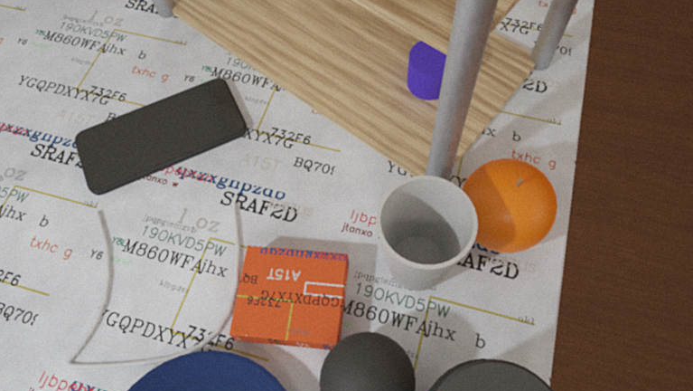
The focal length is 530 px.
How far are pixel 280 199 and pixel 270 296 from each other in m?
0.097

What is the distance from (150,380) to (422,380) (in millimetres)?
200

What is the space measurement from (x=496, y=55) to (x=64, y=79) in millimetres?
435

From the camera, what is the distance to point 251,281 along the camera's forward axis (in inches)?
16.42

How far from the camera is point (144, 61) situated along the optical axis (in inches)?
21.71

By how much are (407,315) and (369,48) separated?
268 millimetres

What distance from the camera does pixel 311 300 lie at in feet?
1.340

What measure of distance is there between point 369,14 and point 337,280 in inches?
11.55

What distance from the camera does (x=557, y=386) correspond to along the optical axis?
3.622 feet

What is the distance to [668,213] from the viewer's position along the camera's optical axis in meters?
1.255

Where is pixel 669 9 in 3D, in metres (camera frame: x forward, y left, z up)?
(1.527, -0.943, 0.543)

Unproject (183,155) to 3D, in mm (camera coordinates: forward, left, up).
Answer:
(491, 148, 37)

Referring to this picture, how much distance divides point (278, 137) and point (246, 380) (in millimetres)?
219

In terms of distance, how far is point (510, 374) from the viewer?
0.274 metres

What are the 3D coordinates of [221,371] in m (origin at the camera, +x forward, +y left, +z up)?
(0.400, 0.092, -0.129)

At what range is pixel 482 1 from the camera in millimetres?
259

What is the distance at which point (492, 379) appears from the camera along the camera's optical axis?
27.4cm

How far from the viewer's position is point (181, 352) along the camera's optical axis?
41.9cm
